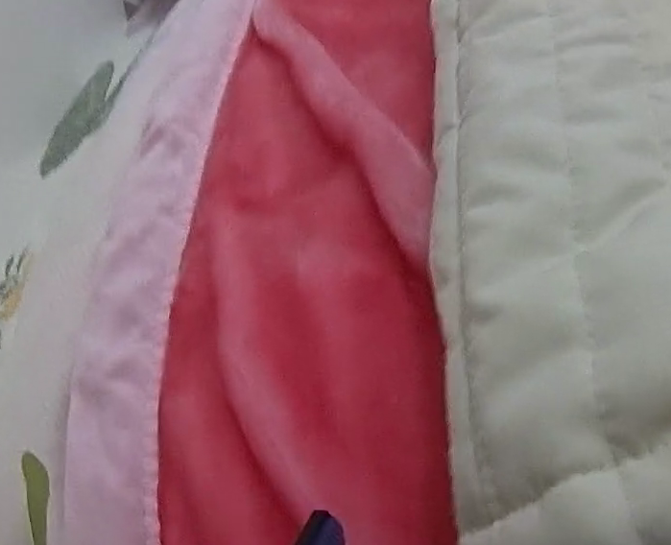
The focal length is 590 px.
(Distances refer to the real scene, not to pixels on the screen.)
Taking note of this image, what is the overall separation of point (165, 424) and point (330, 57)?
14.3 centimetres

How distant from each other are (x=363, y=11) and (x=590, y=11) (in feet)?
0.398

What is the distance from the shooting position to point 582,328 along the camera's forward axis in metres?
0.089

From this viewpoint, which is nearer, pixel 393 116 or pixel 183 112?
pixel 393 116

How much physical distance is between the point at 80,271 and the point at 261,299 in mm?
105

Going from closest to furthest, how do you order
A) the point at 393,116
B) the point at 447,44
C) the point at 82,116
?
the point at 447,44
the point at 393,116
the point at 82,116

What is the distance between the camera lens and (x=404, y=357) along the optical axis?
0.451 ft

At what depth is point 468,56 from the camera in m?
0.139

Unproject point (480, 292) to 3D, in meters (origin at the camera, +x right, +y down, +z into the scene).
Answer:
(0.026, 0.003, 0.103)

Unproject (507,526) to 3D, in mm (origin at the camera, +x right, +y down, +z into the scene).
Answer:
(26, 39, 83)

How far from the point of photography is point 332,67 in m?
0.212

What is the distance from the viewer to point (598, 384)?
0.083 m

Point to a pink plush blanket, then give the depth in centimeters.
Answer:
[301,311], 15.9 centimeters

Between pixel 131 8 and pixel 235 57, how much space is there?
1.311 ft

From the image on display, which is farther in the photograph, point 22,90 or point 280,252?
point 22,90

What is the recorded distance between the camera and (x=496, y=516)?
0.281 feet

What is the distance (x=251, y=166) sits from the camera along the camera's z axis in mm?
204

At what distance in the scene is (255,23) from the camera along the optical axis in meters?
0.264
